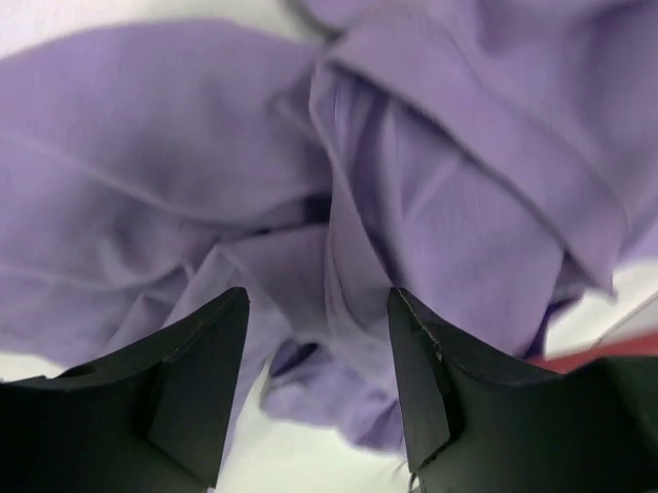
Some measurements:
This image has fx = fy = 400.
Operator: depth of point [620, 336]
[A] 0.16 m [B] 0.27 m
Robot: [B] 0.27 m
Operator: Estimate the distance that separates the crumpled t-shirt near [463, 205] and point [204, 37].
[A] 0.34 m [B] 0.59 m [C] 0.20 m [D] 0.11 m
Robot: [D] 0.11 m
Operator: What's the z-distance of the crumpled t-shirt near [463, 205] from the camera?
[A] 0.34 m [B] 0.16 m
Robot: [B] 0.16 m
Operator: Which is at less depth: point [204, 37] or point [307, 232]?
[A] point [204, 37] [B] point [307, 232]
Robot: [A] point [204, 37]
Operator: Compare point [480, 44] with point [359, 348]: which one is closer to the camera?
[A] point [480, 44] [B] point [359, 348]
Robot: [A] point [480, 44]
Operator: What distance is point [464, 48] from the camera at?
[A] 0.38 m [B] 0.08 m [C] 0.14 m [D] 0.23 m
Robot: [C] 0.14 m
